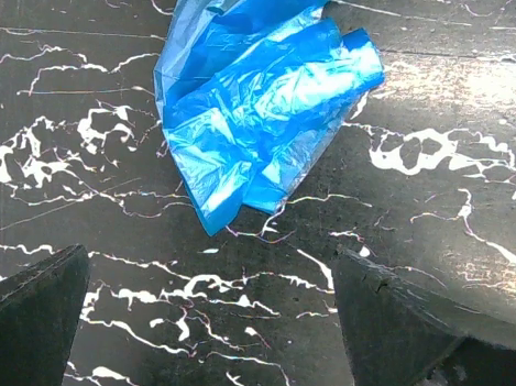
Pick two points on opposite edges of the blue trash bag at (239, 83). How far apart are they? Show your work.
Physical span ≈ 12.6 cm
Opposite edges: (155, 89), (382, 73)
Span in pixels = √((382 − 155)² + (89 − 73)²) = 228 px
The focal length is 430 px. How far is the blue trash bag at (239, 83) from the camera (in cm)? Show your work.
Distance from the camera = focal length × physical span ÷ span in pixels = 430 × 12.6 ÷ 228 = 23.8 cm
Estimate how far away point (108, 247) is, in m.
0.31
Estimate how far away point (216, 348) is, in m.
0.29
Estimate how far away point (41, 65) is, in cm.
29.7
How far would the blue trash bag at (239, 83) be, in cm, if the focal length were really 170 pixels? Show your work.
Distance from the camera = focal length × physical span ÷ span in pixels = 170 × 12.6 ÷ 228 = 9.4 cm
